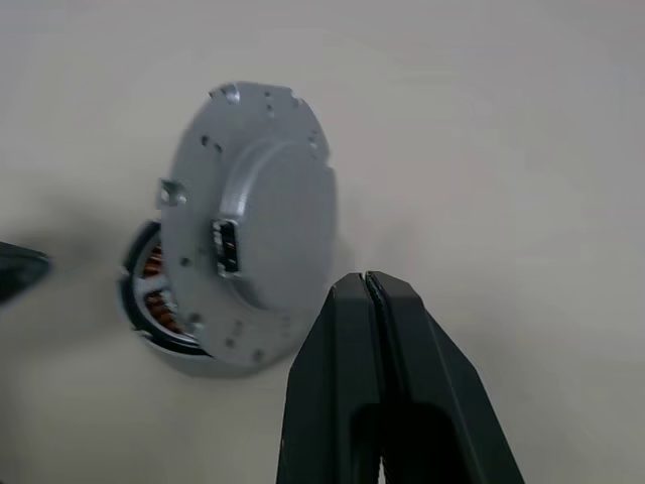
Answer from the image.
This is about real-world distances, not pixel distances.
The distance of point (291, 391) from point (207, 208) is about 3 in.
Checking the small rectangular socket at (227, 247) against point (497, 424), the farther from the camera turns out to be the small rectangular socket at (227, 247).
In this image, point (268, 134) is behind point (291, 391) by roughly 3 in.
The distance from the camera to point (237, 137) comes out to 5 in.
